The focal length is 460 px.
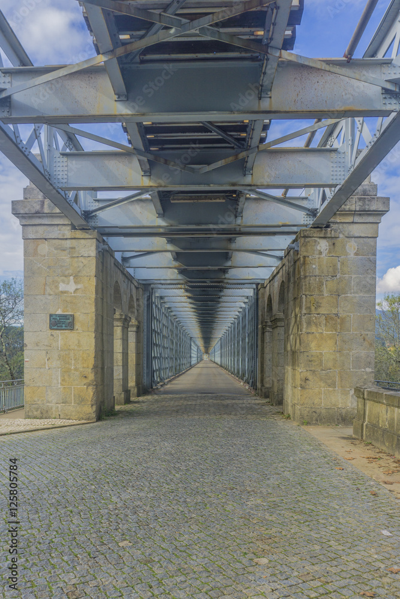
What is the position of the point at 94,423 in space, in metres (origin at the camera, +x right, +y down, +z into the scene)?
(-2.52, 2.96, 11.08)

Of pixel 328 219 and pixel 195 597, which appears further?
pixel 328 219

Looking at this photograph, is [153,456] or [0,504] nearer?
[0,504]

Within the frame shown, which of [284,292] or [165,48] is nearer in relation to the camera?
[165,48]

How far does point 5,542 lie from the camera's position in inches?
159

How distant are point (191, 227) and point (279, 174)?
3323mm

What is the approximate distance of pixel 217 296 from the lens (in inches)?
1035

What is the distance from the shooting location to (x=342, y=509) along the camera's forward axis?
194 inches

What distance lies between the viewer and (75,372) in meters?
11.2

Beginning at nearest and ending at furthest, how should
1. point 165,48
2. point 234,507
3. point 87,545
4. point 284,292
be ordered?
1. point 87,545
2. point 234,507
3. point 165,48
4. point 284,292

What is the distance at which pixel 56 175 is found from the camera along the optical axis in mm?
9172

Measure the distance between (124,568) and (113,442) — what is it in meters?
5.21

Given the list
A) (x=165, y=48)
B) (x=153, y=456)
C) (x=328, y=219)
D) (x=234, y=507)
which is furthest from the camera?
(x=328, y=219)

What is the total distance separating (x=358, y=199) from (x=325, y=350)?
12.0 feet

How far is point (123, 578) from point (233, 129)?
23.3ft

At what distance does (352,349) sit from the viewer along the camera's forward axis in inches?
425

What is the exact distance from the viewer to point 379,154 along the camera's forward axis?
7.09 m

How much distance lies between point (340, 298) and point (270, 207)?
3.02 m

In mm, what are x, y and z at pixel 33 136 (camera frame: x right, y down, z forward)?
(-2861, -2815, 7992)

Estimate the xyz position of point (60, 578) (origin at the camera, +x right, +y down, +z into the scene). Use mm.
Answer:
(-1022, 2050, 3408)

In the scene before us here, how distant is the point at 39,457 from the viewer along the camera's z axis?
7.36m

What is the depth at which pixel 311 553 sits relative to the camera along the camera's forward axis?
151 inches

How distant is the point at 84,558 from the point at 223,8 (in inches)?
232
